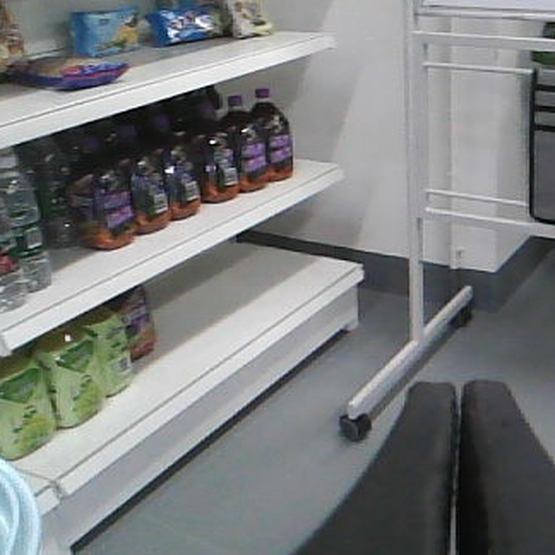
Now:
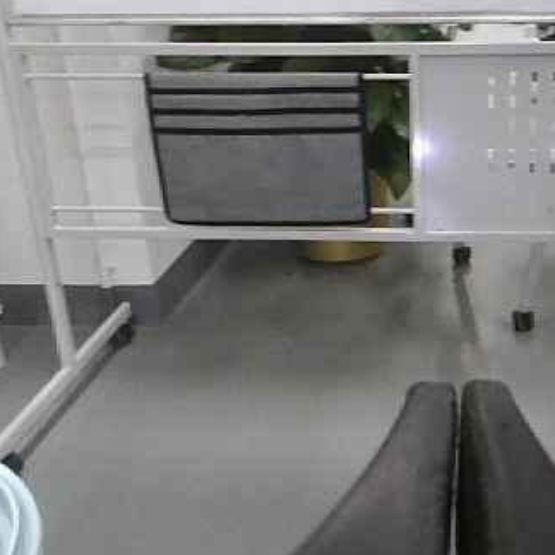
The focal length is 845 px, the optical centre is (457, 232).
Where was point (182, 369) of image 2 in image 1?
[515, 361]
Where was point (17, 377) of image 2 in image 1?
[367, 340]
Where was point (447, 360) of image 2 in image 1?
out of view
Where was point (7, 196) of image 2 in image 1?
[380, 171]
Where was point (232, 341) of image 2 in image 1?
out of view
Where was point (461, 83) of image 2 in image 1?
out of view
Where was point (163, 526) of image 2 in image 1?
hidden
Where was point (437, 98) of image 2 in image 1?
out of view
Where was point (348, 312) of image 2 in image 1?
out of view
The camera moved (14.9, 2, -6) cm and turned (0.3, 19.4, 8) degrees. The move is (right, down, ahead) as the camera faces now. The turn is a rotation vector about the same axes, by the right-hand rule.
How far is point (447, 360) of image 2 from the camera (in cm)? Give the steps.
Same point in image 1: out of view, so can't triangulate
Depth ≈ 197.0 cm
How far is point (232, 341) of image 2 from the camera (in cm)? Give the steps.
Same point in image 1: out of view, so can't triangulate
Depth ≈ 207.2 cm
